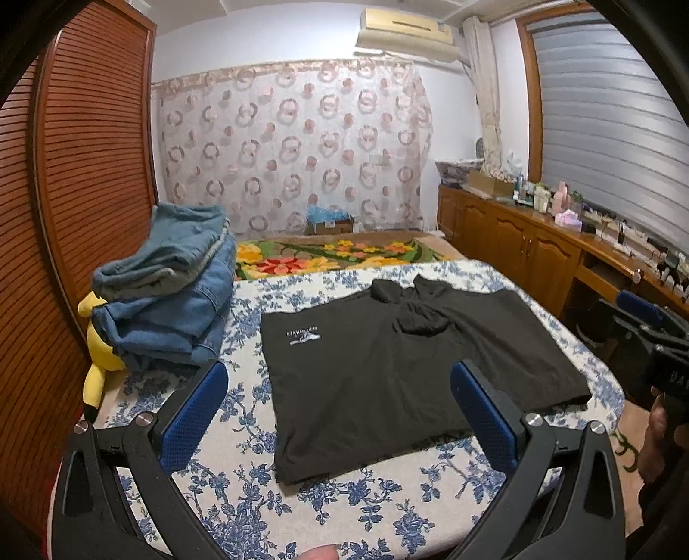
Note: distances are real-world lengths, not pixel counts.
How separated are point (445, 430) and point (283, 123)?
2.167 metres

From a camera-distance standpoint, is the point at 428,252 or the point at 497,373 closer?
the point at 497,373

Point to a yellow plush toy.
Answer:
(99, 358)

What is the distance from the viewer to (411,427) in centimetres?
22.8

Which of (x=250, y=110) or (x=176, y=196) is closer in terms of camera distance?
(x=250, y=110)

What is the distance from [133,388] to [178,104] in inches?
89.65

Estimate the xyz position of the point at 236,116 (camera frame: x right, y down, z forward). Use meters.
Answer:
(-0.786, -1.362, 1.651)

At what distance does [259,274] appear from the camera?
1173mm

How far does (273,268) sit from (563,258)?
1.508 meters

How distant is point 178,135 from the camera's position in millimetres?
1614

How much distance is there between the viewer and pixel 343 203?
2136 millimetres

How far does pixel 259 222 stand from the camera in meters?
2.100

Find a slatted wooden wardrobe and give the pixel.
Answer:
[78,172]

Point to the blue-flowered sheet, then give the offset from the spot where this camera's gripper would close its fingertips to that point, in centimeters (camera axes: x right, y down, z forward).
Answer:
(241, 487), offset (-8.3, 13.6, 4.4)

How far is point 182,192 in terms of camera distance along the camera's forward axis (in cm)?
185.2

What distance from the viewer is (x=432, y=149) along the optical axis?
2.001 metres

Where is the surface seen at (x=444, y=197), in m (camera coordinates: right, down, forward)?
(0.949, -0.824, 2.130)

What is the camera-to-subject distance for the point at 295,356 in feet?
1.051

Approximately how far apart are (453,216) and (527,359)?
6.717ft

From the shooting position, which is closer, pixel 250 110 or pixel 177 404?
pixel 177 404
